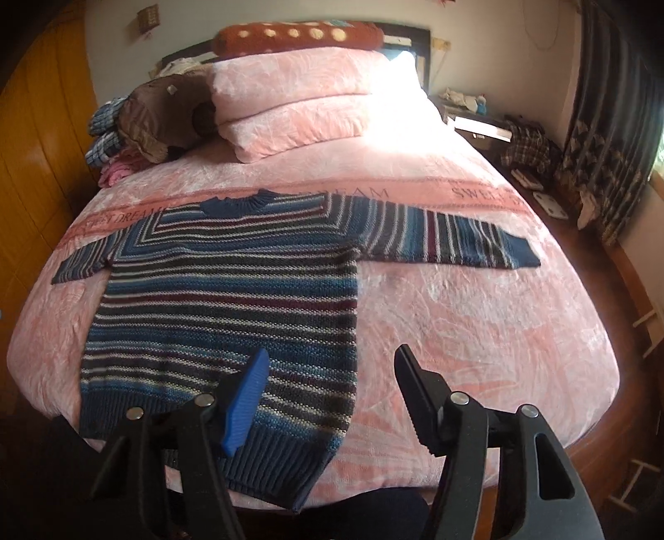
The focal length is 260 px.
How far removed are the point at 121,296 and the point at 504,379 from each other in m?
0.67

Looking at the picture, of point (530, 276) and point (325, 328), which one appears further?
point (530, 276)

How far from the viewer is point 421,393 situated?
0.267ft

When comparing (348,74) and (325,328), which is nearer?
(325,328)

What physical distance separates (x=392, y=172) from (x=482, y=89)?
69.12 inches

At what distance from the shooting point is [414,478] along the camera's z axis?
8.15 inches

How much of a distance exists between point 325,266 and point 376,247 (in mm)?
92

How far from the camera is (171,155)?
75.6cm

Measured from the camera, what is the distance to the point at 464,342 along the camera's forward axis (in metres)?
0.32

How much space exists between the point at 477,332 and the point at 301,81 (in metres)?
0.76

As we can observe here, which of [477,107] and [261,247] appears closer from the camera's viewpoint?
[261,247]

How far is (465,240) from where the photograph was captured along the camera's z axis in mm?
441

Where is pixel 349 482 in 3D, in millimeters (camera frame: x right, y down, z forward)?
(19, 213, 210)

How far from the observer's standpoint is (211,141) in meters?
0.84

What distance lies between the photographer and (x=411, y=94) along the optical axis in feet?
3.53

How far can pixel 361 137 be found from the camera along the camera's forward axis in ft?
2.55

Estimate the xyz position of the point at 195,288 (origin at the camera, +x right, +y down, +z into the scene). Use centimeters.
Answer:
(-22.7, 1.0, 38.1)
